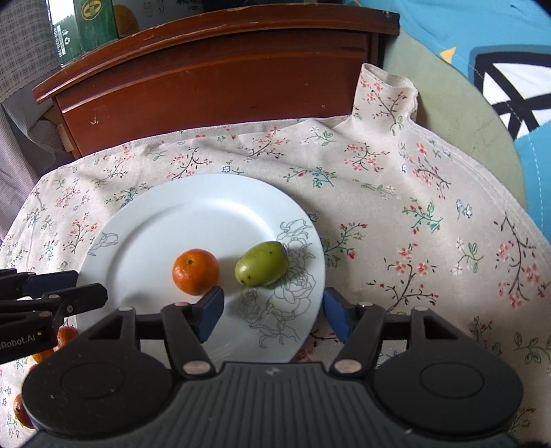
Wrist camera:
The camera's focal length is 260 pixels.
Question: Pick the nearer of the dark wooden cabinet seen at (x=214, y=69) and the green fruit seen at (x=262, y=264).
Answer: the green fruit

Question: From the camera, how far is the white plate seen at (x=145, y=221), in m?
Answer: 0.219 meters

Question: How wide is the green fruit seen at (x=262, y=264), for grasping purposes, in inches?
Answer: 1.4 inches

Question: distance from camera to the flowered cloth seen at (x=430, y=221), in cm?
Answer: 19.9 centimeters

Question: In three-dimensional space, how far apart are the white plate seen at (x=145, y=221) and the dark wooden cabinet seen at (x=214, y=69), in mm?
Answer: 186 millimeters

